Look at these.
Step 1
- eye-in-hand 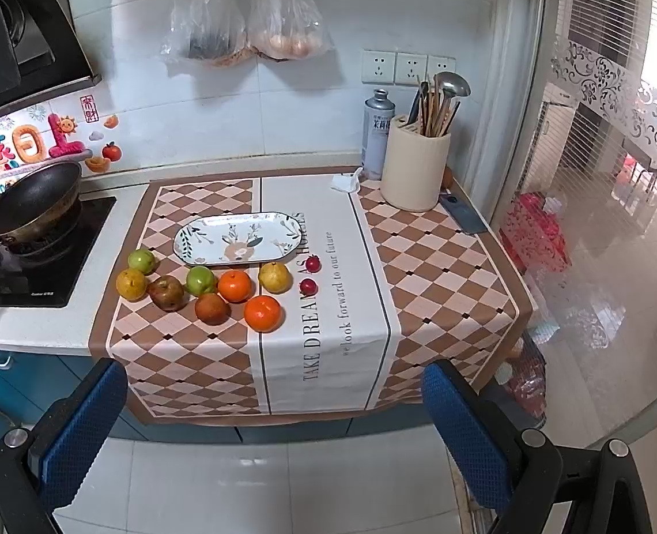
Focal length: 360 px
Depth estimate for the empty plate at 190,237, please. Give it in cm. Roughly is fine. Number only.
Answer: 75
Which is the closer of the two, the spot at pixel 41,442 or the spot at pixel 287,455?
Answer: spot at pixel 41,442
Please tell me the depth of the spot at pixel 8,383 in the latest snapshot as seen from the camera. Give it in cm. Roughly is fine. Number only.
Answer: 67
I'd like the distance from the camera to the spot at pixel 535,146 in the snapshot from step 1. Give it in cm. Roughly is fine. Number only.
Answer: 77
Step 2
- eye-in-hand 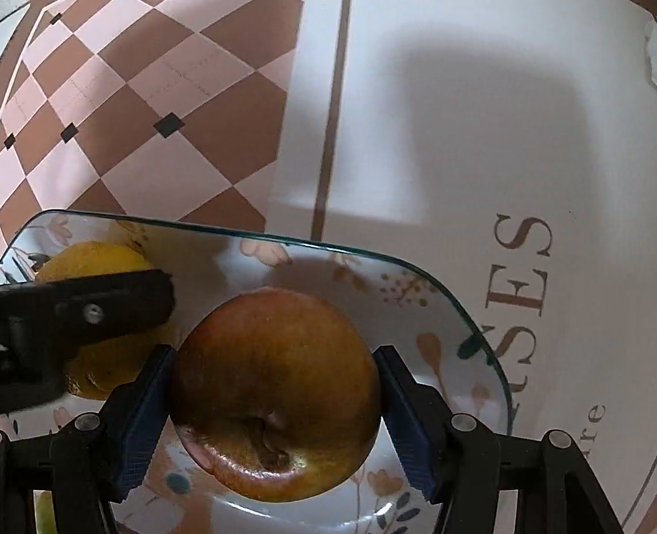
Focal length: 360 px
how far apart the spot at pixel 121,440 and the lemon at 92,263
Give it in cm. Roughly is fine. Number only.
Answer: 8
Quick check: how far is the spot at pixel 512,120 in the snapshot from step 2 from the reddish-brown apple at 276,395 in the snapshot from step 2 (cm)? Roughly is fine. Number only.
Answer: 15
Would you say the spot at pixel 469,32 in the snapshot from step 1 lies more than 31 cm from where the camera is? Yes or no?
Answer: yes
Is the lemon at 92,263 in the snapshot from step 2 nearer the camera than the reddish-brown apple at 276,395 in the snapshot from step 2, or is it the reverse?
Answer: reddish-brown apple
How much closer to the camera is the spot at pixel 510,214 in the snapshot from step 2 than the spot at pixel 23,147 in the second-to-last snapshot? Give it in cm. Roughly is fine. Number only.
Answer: 61
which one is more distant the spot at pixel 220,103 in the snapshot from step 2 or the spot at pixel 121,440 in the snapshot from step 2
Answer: spot at pixel 220,103 in the snapshot from step 2
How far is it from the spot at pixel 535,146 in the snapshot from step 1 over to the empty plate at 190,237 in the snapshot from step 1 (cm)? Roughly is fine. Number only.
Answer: 89
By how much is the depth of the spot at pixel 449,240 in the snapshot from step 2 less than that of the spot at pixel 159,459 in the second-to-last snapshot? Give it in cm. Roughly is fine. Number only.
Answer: 92
